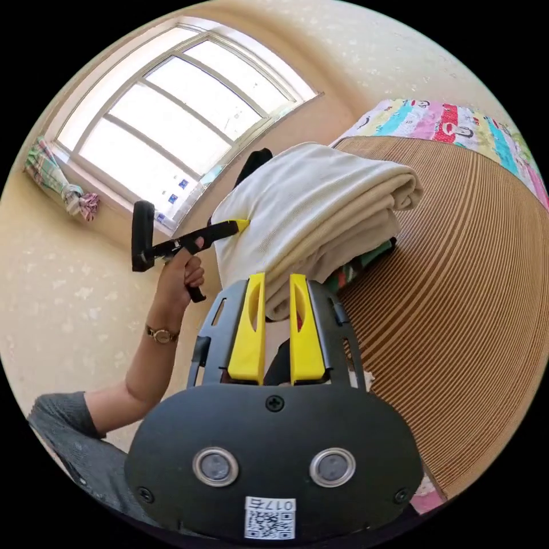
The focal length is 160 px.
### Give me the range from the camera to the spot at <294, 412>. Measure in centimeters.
about 4.2 centimeters

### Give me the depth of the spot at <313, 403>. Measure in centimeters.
about 4.4 centimeters

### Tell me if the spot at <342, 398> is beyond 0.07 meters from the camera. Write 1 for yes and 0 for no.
0

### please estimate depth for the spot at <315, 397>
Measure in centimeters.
about 4.5 centimeters

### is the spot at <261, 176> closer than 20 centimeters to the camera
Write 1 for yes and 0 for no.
0

